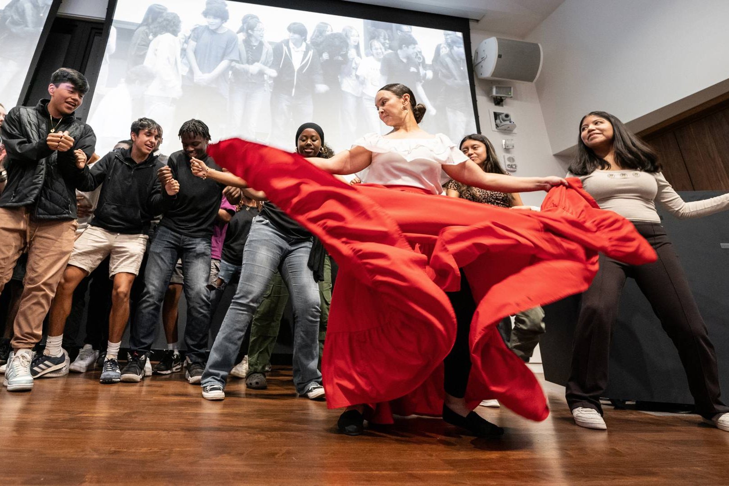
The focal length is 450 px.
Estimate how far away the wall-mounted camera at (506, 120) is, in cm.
517.2
